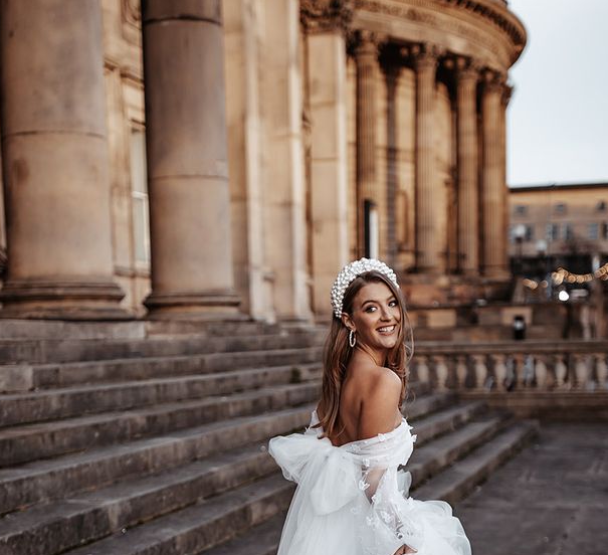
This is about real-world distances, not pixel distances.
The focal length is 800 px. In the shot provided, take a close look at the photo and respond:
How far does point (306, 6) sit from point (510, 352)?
9.58 meters

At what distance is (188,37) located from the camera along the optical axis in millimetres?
10580

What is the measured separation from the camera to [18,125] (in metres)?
8.24

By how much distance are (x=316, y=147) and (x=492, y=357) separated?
736 centimetres

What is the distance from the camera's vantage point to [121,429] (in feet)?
20.5

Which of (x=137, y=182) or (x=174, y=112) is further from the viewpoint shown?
(x=137, y=182)

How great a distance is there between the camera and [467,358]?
14.2 meters

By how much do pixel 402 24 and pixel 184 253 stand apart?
23.5 metres

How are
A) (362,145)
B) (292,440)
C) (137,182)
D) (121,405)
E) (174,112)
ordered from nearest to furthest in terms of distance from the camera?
1. (292,440)
2. (121,405)
3. (174,112)
4. (137,182)
5. (362,145)

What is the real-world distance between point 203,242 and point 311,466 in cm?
797

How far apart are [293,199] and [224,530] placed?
36.5 feet

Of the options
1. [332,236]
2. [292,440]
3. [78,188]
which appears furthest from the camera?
[332,236]

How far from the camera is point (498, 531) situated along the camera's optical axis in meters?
7.04

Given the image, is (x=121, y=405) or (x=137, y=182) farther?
(x=137, y=182)

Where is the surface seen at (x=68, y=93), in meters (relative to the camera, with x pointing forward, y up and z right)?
(8.23, 1.89, -2.41)

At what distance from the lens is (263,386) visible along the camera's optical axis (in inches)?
369

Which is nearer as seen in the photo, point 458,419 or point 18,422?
point 18,422

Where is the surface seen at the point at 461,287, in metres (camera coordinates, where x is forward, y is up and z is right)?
(32.96, -0.40, 6.54)

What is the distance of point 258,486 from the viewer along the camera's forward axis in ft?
21.3

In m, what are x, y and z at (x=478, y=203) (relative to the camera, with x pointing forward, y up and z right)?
(37.17, 3.43, 8.14)

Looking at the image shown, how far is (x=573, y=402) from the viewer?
45.7 feet

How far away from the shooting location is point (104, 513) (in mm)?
4867

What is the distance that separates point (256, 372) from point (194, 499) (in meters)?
3.44
